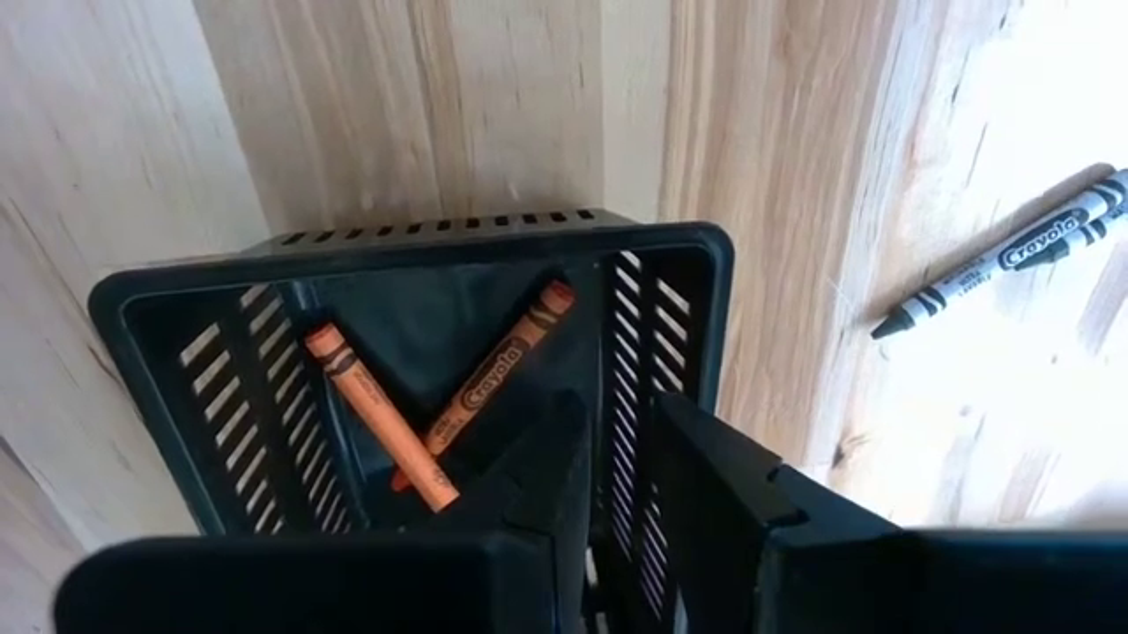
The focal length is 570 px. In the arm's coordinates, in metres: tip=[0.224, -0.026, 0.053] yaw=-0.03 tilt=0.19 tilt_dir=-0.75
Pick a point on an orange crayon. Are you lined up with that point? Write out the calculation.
Orange crayon: pixel (550, 307)
Spot straight below the gripper: (581, 280)
Error right in the picture: about -0.009 m
Error up in the picture: about -0.004 m
Picture right, in the arm's axes = (cos(yaw), sin(yaw)) = (cos(-0.03), sin(-0.03)) = (1.000, -0.030)
Picture up, in the arm's axes = (-sin(yaw), cos(yaw)) = (0.030, 1.000)
Move = error right * picture right + error up * picture up = -0.009 * (1.000, -0.030) + (-0.004) * (0.030, 1.000) = (-0.009, -0.004) m
New position = tip + move = (0.224, -0.026) + (-0.009, -0.004) = (0.215, -0.030) m
Distance to move = sqrt((-0.009)^2 + (-0.004)^2) = 0.010 m
Lined up (within 0.02 m)? 0.010 < 0.02, so yes
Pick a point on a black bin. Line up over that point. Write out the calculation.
Black bin: pixel (425, 287)
Spot straight below the gripper: (581, 280)
Error right in the picture: about -0.043 m
Error up in the picture: about 0.002 m
Picture right, in the arm's axes = (cos(yaw), sin(yaw)) = (cos(-0.03), sin(-0.03)) = (1.000, -0.030)
Picture up, in the arm's axes = (-sin(yaw), cos(yaw)) = (0.030, 1.000)
Move = error right * picture right + error up * picture up = -0.043 * (1.000, -0.030) + 0.002 * (0.030, 1.000) = (-0.043, 0.003) m
New position = tip + move = (0.224, -0.026) + (-0.043, 0.003) = (0.181, -0.023) m
Distance to move = sqrt((-0.043)^2 + 0.003^2) = 0.043 m
Already lined up (within 0.02 m)? 0.043 >= 0.02, so no
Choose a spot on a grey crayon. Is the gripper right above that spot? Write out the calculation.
Grey crayon: pixel (1028, 247)
Spot straight below the gripper: (581, 280)
Error right in the picture: about 0.146 m
Error up in the picture: about 0.003 m
Picture right, in the arm's axes = (cos(yaw), sin(yaw)) = (cos(-0.03), sin(-0.03)) = (1.000, -0.030)
Picture up, in the arm's axes = (-sin(yaw), cos(yaw)) = (0.030, 1.000)
Move = error right * picture right + error up * picture up = 0.146 * (1.000, -0.030) + 0.003 * (0.030, 1.000) = (0.146, -0.001) m
New position = tip + move = (0.224, -0.026) + (0.146, -0.001) = (0.370, -0.027) m
Distance to move = sqrt(0.146^2 + (-0.001)^2) = 0.146 m
Lined up (within 0.02 m)? 0.146 >= 0.02, so no
